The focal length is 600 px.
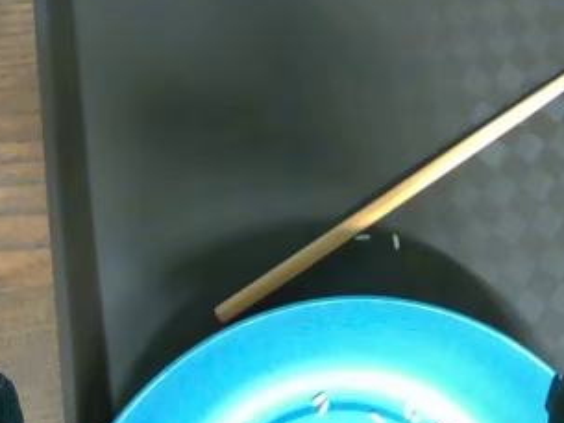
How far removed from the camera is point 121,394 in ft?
0.80

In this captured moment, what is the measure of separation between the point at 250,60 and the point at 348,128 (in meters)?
0.06

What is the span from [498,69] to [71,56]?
0.652ft

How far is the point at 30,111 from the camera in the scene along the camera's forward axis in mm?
264

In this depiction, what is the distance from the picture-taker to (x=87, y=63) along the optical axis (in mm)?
269

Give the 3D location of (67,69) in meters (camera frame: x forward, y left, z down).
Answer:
(0.268, 0.096, -0.064)

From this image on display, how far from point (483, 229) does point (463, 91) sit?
66 mm

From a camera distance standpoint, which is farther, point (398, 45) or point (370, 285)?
point (398, 45)

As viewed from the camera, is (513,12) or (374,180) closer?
(374,180)

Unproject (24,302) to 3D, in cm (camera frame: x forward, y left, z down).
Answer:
(24.9, 10.6, 3.7)

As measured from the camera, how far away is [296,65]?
27.6cm

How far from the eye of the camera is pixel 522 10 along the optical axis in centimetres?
28.9

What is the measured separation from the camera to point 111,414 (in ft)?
0.79

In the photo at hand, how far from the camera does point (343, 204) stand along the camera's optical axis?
265 millimetres

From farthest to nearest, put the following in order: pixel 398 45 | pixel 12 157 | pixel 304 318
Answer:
pixel 398 45 → pixel 12 157 → pixel 304 318

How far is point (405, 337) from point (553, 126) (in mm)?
129

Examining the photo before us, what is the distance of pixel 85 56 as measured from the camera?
0.885ft

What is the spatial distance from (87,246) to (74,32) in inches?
3.90

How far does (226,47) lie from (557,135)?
0.16 m

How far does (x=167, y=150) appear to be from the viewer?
264 mm

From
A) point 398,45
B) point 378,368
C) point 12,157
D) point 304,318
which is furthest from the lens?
point 398,45

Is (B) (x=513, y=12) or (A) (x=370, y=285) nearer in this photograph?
(A) (x=370, y=285)

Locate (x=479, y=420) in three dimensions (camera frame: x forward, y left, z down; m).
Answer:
(0.239, -0.078, 0.083)
